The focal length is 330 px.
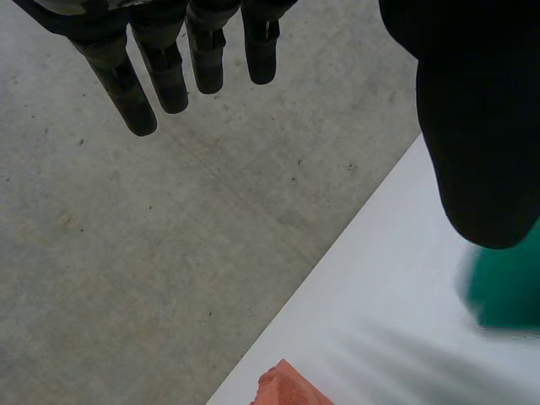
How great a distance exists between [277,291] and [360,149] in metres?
0.359

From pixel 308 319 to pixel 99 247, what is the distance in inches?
15.19

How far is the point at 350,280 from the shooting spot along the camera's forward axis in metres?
0.493

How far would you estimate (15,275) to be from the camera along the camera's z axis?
1.813 feet

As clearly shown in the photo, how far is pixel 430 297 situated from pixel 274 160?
0.432 m

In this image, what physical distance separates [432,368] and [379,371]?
0.058 meters

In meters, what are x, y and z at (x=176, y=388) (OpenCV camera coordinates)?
(-0.169, 0.330, 0.592)

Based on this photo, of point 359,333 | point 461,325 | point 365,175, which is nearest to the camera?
point 461,325

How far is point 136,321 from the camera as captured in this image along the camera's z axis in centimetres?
58.9

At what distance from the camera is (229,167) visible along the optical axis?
0.662 meters

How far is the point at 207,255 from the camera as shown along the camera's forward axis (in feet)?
2.074

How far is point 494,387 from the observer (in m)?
0.215

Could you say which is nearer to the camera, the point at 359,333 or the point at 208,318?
the point at 359,333

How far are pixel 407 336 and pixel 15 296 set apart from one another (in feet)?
1.989

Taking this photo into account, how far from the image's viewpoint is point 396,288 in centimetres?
38.0

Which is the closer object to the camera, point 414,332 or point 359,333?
point 414,332

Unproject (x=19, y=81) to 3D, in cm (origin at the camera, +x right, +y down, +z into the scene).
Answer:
(-45.0, -22.2, 58.8)

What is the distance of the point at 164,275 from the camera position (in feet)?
1.999

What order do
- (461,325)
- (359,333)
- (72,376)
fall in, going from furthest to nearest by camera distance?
(72,376) → (359,333) → (461,325)

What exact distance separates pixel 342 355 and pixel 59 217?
1.707 ft

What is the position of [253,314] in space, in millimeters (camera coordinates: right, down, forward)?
(-34, 211, 640)

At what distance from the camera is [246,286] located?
0.643 m

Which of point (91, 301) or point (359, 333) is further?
point (91, 301)
